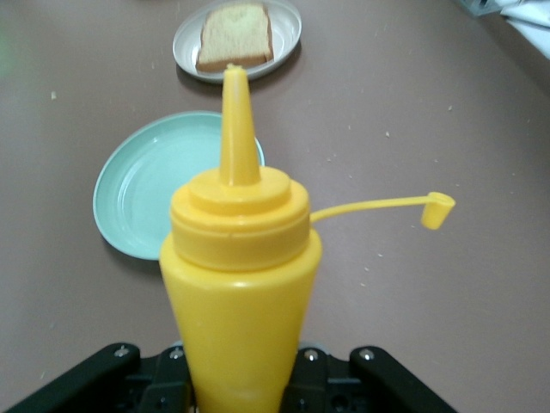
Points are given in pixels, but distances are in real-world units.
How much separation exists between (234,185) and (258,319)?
3.1 centimetres

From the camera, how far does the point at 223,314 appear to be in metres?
0.072

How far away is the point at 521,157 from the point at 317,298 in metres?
0.269

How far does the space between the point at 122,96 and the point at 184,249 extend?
0.513 meters

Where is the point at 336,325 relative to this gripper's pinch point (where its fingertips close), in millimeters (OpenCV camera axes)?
(63, 45, 130)

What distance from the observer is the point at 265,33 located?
495 millimetres

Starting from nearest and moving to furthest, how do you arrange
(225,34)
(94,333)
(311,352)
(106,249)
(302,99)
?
(311,352) < (94,333) < (106,249) < (302,99) < (225,34)

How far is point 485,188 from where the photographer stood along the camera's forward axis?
34.4 cm

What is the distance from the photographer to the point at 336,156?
39.0 centimetres

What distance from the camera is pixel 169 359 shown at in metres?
0.111

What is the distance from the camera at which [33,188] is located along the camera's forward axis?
1.410ft

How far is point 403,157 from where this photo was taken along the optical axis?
0.377m

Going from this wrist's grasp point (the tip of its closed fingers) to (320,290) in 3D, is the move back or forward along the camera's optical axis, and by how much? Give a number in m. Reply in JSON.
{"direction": "forward", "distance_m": 0.148}

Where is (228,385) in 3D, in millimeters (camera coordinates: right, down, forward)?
(-13, 46, 86)

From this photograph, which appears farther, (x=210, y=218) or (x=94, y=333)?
(x=94, y=333)

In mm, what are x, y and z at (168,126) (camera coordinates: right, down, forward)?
(-140, -104, 425)

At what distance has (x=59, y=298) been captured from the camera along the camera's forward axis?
34.4 cm

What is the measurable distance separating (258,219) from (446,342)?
27.4cm

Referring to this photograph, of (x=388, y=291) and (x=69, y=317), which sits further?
(x=69, y=317)

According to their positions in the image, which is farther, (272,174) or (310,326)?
(310,326)

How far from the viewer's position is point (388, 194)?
0.355m

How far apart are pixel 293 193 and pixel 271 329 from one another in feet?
0.108

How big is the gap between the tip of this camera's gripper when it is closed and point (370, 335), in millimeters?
161

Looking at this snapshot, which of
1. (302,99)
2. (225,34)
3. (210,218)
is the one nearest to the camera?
(210,218)

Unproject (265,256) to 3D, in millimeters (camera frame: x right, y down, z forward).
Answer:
(-2, 10, 71)

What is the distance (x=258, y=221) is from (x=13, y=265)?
1.402ft

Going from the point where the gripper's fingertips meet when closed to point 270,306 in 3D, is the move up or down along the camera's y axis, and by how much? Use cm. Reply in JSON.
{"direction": "up", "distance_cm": 3.8}
